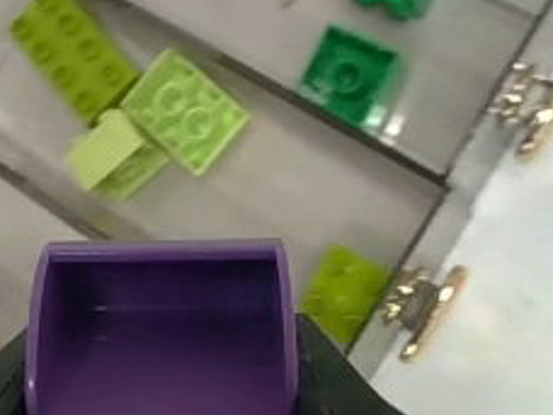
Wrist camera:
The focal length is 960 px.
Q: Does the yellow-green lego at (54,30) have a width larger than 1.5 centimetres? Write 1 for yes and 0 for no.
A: 1
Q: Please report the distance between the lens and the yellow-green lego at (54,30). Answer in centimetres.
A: Roughly 41.2 centimetres
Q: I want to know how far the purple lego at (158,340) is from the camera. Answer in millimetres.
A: Roughly 130 millimetres
